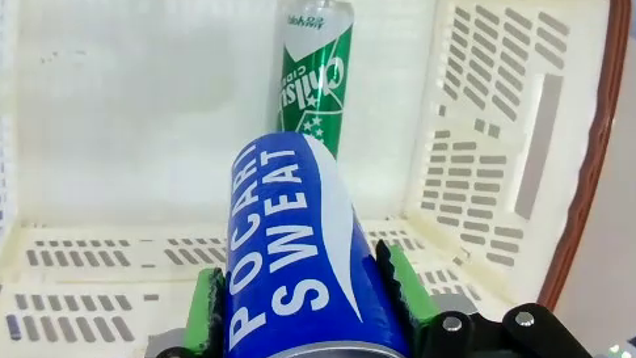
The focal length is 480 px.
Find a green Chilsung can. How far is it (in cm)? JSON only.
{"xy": [315, 72], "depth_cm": 34.8}
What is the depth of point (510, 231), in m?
0.328
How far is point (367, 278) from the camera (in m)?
0.121
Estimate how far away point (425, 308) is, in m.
0.108
